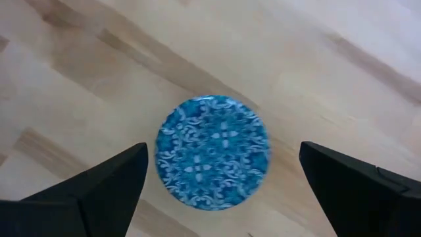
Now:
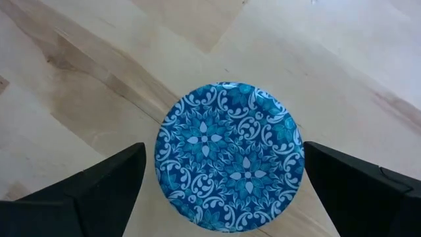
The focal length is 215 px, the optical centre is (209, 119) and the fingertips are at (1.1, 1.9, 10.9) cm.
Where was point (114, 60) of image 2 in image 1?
[105, 16]
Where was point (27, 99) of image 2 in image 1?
[27, 55]
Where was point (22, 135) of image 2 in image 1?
[26, 87]
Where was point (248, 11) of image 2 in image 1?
out of view
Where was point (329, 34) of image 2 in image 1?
out of view
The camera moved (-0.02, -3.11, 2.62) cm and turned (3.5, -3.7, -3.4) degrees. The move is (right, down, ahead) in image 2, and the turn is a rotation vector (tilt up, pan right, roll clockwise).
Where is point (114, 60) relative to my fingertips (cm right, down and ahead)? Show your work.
In image 1: (105, 16)
Lens distortion: small
Corrected for the turn = (105, 16) rotated by (-3.5, 3.7, 3.4) degrees = (130, 29)
Shift in y = 29 - 60 = -31 px
Pixels from centre = 29 - 119 = -90 px
Depth = (focal length · move down - pixels from centre · move ahead) / shift = (215 · (-3.11) - (-90) · 2.62) / (-31) = (-668.65 - (-235.8)) / (-31) = -432.85 / (-31) = 14.0 cm
Right of the camera = (x - centre x) · depth / focal length = (114 - 209) · 14.0 / 215 = -6.2 cm
Down from the camera = (y - centre y) · depth / focal length = (60 - 119) · 14.0 / 215 = -3.8 cm
From the fingertips = (right, down, depth) - fingertips = (-6.2, -3.8, 14.0) - (1.1, 1.9, 10.9) = (-7.3, -5.7, 3.1) cm
Would closing now pinch that exact spot? no
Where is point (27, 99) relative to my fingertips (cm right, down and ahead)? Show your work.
In image 1: (27, 55)
Lens distortion: small
Corrected for the turn = (27, 55) rotated by (-3.5, 3.7, 3.4) degrees = (56, 62)
Shift in y = 62 - 99 = -37 px
Pixels from centre = 62 - 119 = -57 px
Depth = (focal length · move down - pixels from centre · move ahead) / shift = (215 · (-3.11) - (-57) · 2.62) / (-37) = (-668.65 - (-149.34)) / (-37) = -519.31 / (-37) = 14.0 cm
Right of the camera ≈ -12.1 cm
Down from the camera ≈ -1.3 cm
From the fingertips = (right, down, depth) - fingertips = (-12.1, -1.3, 14.0) - (1.1, 1.9, 10.9) = (-13.2, -3.2, 3.1) cm
Would closing now pinch that exact spot? no
